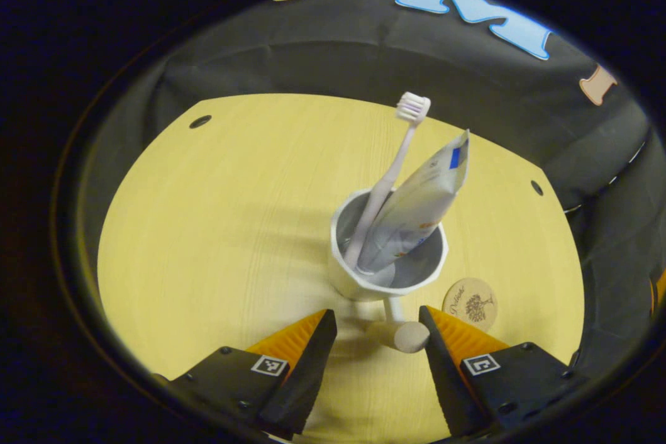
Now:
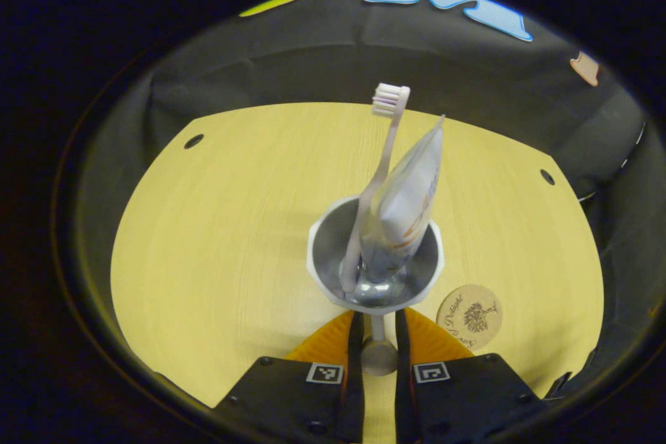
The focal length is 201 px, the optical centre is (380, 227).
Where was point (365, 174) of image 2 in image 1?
[377, 171]
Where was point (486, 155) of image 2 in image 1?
[483, 162]
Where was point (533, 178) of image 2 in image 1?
[524, 188]
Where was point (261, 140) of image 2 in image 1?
[273, 127]
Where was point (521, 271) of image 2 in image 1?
[512, 268]
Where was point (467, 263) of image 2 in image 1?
[467, 258]
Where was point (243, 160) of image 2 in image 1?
[254, 145]
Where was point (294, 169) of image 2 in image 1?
[308, 158]
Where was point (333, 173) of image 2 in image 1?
[347, 166]
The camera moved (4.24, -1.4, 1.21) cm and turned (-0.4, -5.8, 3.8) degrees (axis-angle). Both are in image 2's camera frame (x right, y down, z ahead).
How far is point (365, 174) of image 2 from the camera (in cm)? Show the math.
Match in image 1: (377, 171)
Lens distortion: too large to triangulate
Depth ≈ 28.9 cm
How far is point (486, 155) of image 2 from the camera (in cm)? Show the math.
Match in image 1: (483, 162)
Lens distortion: too large to triangulate
Depth ≈ 37.9 cm
